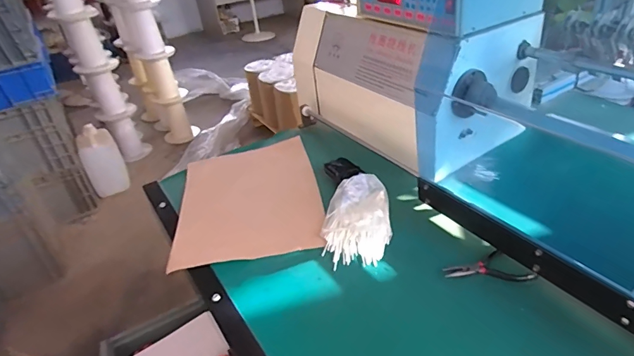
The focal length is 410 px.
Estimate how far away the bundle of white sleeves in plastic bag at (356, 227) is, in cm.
66.7
